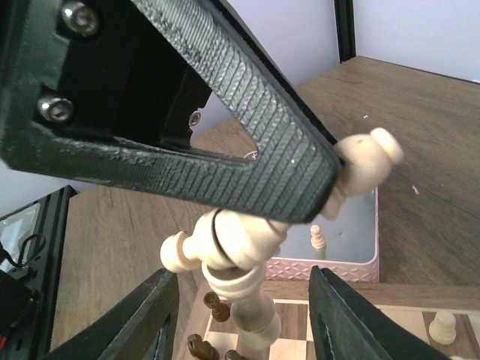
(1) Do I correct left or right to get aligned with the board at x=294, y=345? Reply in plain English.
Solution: The side of the gripper that the board at x=294, y=345 is on is the right.
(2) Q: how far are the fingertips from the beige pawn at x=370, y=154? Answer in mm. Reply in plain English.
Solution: The Euclidean distance from the gripper fingertips to the beige pawn at x=370, y=154 is 60 mm.
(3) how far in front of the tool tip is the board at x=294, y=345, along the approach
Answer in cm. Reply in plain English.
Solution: The gripper's remaining advance to be level with the board at x=294, y=345 is 9 cm.
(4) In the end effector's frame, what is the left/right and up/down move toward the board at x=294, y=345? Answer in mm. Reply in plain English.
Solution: To line the gripper up with the board at x=294, y=345 in its own frame, it should move 43 mm right and 151 mm down.
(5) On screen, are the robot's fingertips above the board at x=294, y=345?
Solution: Yes.
